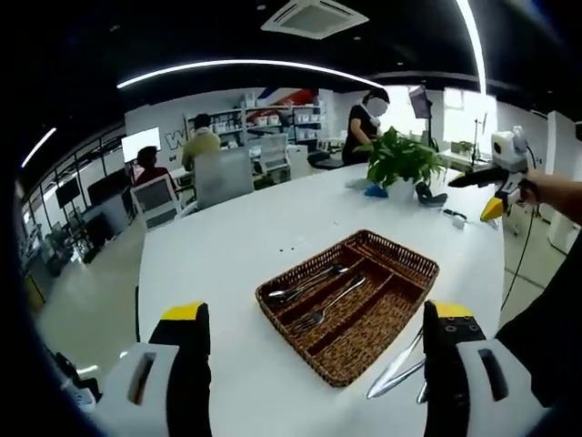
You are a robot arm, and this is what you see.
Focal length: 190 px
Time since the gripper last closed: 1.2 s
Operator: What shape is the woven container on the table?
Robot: It is rectangular.
Operator: Along the viewing direction, how far away is the potted green plant @ (x=400, y=157), in inches?
Robot: Approximately 26.7 in
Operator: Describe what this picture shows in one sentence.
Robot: A wide-angle view of an office shows a white table with a divided brown wicker basket holding cutlery, more metal utensils beside it, a leafy green plant, and several people in the background.
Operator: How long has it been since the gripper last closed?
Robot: It has been 1.2 s since the gripper last closed.
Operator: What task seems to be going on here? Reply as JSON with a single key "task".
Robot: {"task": "sorting cutlery into a divided wicker basket"}
Operator: Determine the distance from the spot @ (x=397, y=366) to the potted green plant @ (x=400, y=157). Use inches.
Robot: Approximately 28.2 in
Operator: Along the viewing direction, how far away is the white table @ (x=236, y=246), in inches?
Robot: Approximately 23.2 in
Operator: From where the camera stands, is the spot @ (x=397, y=366) or the brown wicker cutlery basket @ (x=401, y=252) closer?
Robot: The spot @ (x=397, y=366)
